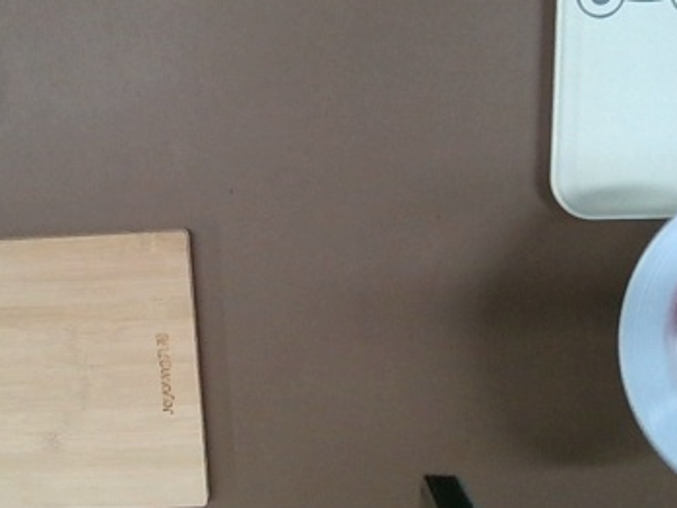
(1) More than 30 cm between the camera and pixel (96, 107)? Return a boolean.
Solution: True
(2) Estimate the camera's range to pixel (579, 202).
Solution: 61.7 cm.
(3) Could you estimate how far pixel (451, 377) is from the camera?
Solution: 64.3 cm.
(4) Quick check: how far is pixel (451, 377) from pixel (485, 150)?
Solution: 18.8 cm.
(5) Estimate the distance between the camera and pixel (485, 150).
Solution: 60.9 cm.
